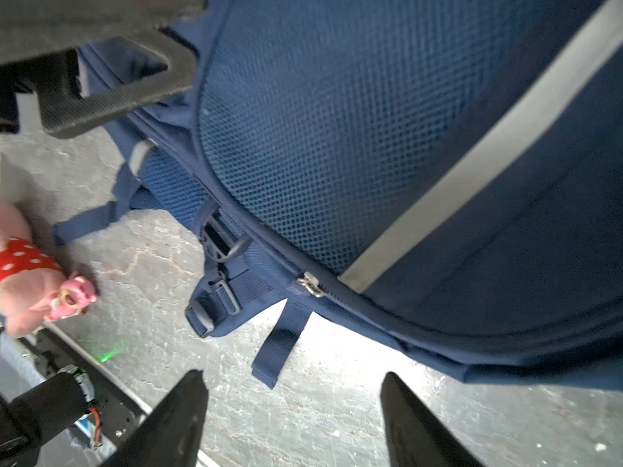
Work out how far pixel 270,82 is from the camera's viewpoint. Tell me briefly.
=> Pixel 270,82 sits 4.0 inches from the camera.
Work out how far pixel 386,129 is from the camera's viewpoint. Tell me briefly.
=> Pixel 386,129 sits 3.5 inches from the camera.
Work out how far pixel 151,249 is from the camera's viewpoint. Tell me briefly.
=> Pixel 151,249 sits 10.8 inches from the camera.
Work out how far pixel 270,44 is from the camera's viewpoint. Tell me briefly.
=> Pixel 270,44 sits 3.9 inches from the camera.
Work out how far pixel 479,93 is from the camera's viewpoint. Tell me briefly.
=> Pixel 479,93 sits 3.1 inches from the camera.
